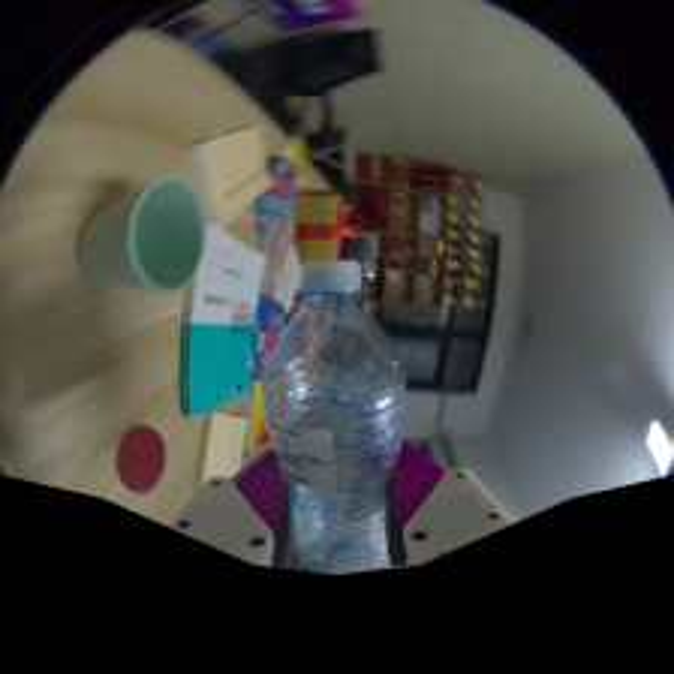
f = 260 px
Say whether the point at (212, 209) sits closer to the lens than the point at (510, 401) does.
Yes

Say whether the point at (449, 145) sits closer to the lens than the point at (528, 212) does.
Yes

Say whether the point at (558, 368) sits closer to the lens than the point at (446, 383) does.
Yes

